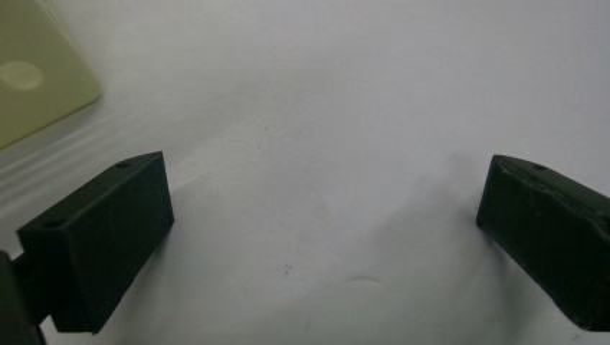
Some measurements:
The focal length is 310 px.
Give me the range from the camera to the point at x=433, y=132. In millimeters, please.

111 mm

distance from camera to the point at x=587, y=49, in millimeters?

129 mm

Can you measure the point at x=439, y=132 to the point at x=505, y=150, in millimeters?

23 mm

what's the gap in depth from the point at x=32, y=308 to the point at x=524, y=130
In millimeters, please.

59 mm

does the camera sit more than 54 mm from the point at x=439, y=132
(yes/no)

yes

